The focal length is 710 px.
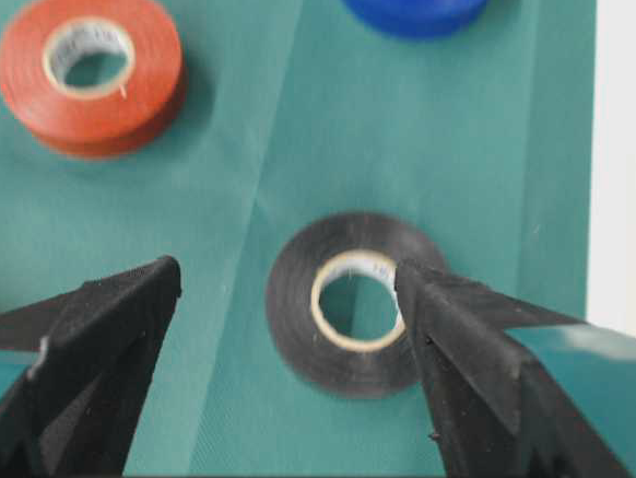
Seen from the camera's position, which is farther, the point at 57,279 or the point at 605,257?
the point at 57,279

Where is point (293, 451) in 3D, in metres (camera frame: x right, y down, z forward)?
(-0.009, 0.077, 0.256)

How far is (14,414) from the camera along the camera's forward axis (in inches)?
3.14

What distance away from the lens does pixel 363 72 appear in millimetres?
311

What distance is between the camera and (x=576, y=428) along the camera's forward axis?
0.257 ft

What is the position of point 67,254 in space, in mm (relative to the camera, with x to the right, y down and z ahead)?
(-98, 6, 277)

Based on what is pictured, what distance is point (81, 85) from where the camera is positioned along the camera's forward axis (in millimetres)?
302

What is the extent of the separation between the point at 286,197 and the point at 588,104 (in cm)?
13.7

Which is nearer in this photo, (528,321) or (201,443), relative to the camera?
(528,321)

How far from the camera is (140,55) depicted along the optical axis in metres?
0.288

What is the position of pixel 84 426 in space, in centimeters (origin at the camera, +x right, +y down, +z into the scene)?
(-4.0, 3.2, 12.0)

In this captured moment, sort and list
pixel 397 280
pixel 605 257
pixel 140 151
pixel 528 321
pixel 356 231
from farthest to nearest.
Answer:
pixel 140 151 > pixel 356 231 > pixel 605 257 > pixel 397 280 > pixel 528 321

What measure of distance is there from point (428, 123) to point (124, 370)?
208mm

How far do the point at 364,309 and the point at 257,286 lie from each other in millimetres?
43

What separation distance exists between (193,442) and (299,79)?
157 millimetres

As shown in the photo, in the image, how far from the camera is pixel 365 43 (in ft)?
1.038

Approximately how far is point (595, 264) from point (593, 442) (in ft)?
0.573

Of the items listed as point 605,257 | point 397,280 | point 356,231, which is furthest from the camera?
point 356,231

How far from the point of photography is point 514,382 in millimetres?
89

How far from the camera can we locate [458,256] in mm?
284

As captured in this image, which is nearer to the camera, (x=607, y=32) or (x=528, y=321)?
(x=528, y=321)

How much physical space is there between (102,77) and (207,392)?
14.3cm

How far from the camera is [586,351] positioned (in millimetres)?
93
